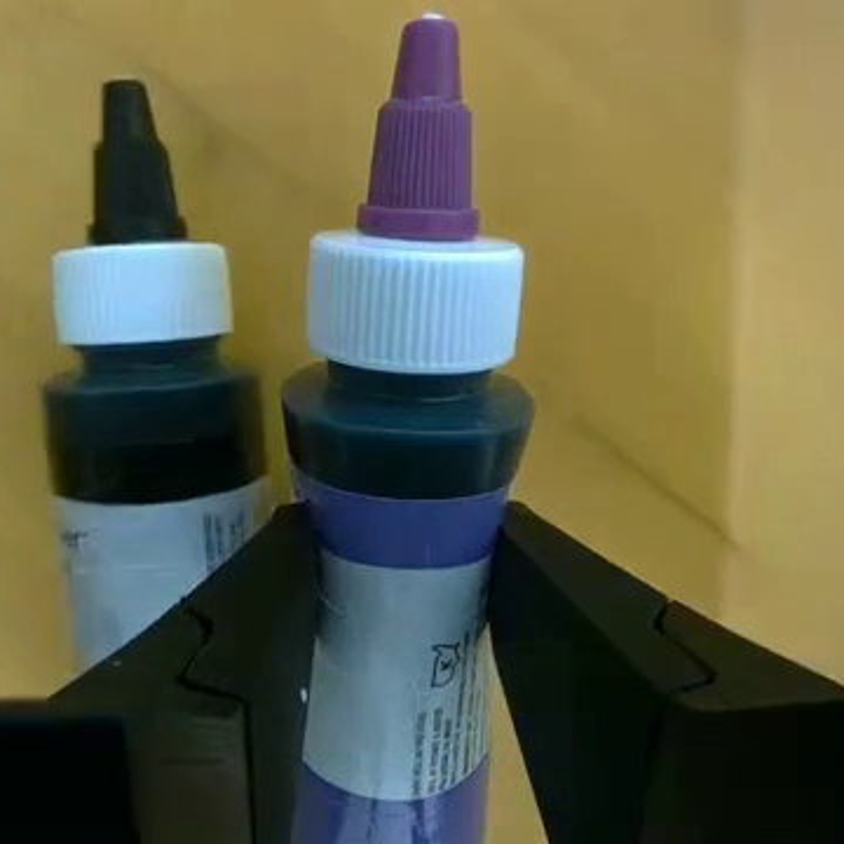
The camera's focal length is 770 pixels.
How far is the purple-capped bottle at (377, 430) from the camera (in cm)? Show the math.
True span ≈ 3.0 cm
Endpoints: (287, 430), (528, 430)
Apparent span = 528 - 287 = 241 px
Distance = focal length * true span / apparent span = 770 * 3.0 / 241 = 9.6 cm
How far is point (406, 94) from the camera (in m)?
0.09
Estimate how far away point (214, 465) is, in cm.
12.1
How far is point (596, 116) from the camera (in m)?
0.14
